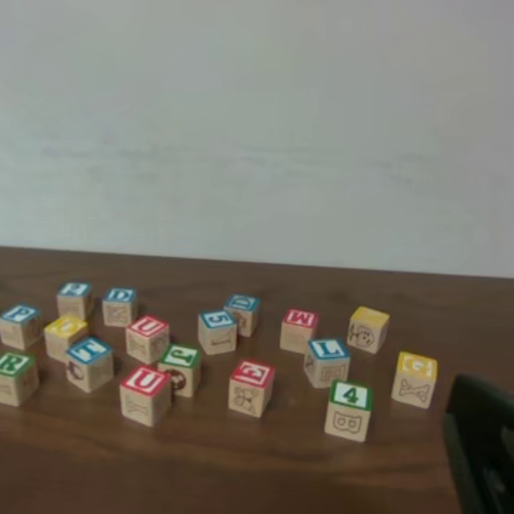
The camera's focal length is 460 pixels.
Q: Looking at this frame, how far are the fingertips from the light-wood cube at pixel [144, 387] in m?
A: 0.273 m.
